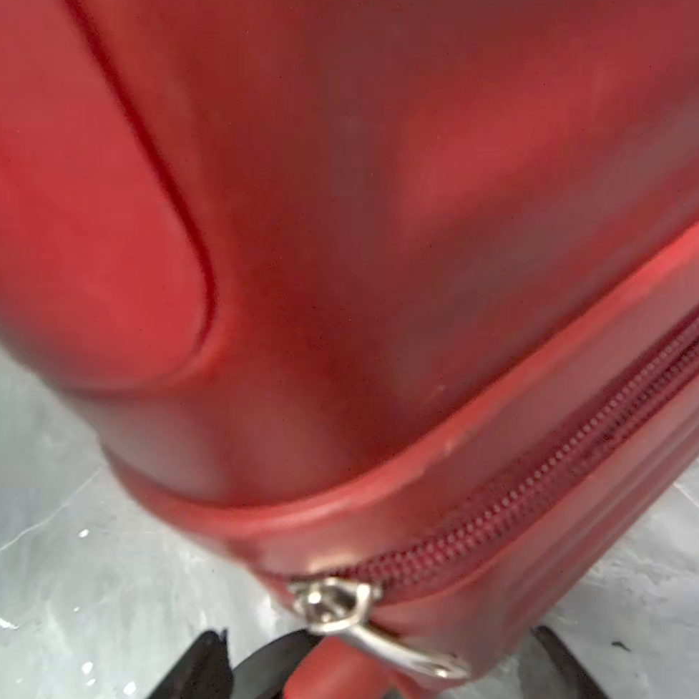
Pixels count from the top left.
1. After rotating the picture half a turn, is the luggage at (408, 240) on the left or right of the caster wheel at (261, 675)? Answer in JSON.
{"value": "left"}
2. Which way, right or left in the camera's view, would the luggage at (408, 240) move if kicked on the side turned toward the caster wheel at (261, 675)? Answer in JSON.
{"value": "right"}
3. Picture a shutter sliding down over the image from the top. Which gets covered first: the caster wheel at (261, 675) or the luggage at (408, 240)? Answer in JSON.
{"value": "the luggage"}
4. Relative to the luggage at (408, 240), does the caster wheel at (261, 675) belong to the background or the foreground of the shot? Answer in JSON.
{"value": "the background"}
